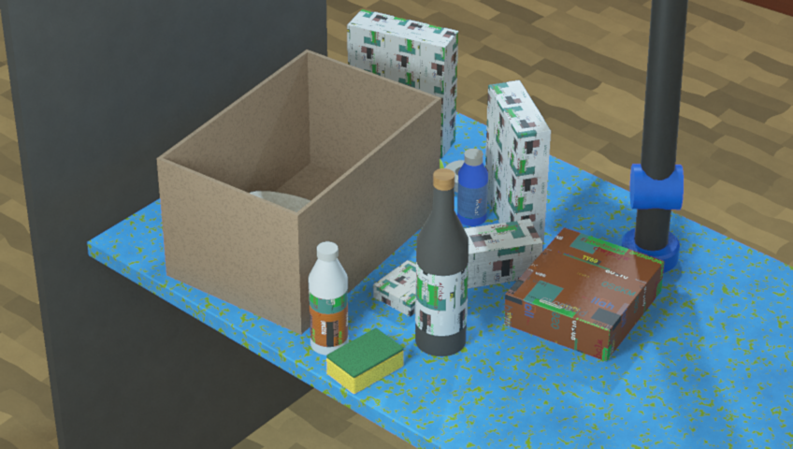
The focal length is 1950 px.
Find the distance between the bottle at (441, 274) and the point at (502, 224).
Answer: ~0.27 metres.
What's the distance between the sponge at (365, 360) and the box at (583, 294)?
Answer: ~0.35 metres.
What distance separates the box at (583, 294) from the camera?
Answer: ~2.90 metres.
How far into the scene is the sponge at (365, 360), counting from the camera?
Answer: ~2.81 metres.
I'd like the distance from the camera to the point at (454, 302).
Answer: ~2.82 metres.
